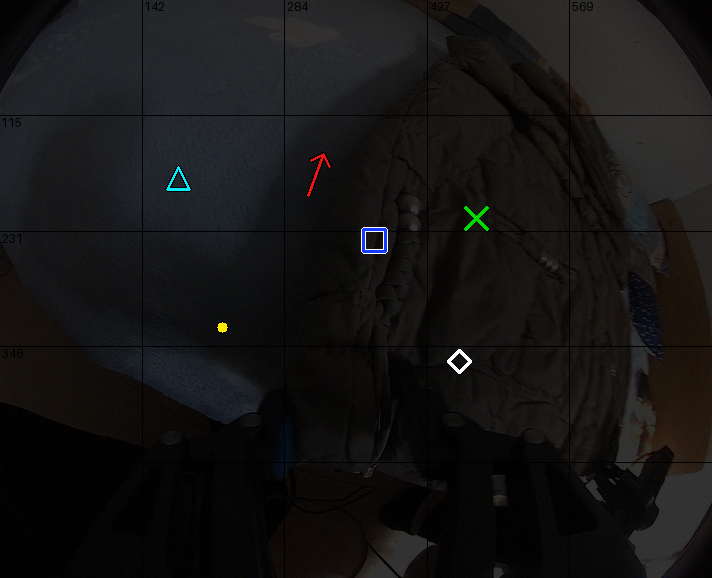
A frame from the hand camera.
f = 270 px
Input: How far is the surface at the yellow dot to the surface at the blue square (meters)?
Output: Roughly 0.07 m
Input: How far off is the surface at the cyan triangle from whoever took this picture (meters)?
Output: Roughly 0.10 m
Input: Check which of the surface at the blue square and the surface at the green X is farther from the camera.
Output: The surface at the green X
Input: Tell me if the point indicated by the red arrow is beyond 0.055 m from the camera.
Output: Yes
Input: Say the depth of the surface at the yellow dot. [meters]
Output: Roughly 0.11 m
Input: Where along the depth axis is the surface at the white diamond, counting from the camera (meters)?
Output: Roughly 0.12 m
